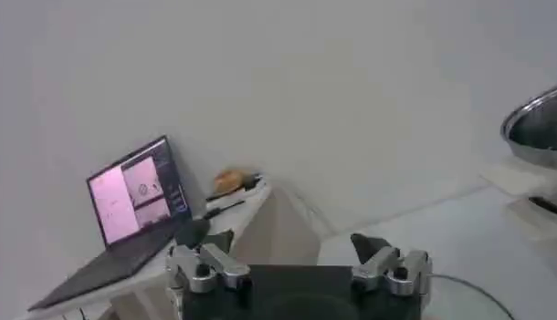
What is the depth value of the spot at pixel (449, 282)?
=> 48 centimetres
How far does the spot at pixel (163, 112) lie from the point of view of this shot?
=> 86 centimetres
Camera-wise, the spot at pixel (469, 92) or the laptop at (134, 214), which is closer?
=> the spot at pixel (469, 92)
